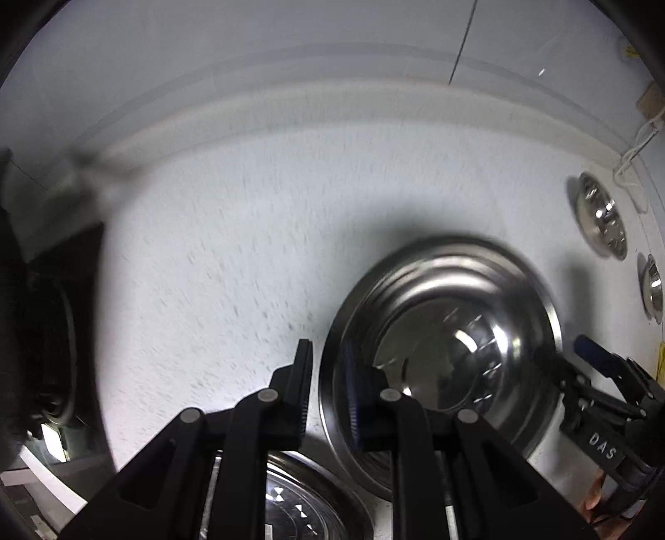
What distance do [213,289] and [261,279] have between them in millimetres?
47

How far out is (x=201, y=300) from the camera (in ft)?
0.69

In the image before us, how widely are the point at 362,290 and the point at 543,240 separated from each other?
0.830ft

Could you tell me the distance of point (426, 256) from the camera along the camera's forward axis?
0.14m

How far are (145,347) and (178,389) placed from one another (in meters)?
0.05

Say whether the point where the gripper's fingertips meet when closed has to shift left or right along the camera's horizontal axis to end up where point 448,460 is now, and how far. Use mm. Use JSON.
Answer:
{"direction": "right", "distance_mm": 37}

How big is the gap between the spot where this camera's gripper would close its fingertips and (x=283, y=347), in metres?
0.09

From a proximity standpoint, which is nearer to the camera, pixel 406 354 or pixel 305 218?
pixel 406 354

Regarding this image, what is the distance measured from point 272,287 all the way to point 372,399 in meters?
0.15

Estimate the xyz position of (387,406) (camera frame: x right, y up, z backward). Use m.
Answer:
(0.018, -0.041, -0.073)

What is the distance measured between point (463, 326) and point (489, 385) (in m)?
0.06

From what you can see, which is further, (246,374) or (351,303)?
(246,374)

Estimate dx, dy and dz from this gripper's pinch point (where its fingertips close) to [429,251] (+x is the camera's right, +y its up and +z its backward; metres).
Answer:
(0.058, 0.050, -0.010)

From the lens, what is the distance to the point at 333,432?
0.409 ft

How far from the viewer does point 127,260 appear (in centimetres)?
21.5

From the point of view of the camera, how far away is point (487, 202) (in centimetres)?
23.3

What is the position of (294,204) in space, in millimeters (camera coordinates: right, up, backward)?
(-35, 71, -238)

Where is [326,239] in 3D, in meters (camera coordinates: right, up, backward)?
(-0.004, 0.035, -0.228)

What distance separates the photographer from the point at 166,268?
21.8cm

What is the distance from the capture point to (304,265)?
220 millimetres

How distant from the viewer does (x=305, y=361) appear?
10.2cm

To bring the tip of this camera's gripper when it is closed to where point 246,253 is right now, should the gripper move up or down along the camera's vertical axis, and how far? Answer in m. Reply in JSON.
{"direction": "up", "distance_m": 0.057}

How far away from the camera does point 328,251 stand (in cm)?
22.4

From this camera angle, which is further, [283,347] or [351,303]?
[283,347]

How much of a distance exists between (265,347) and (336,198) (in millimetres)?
152
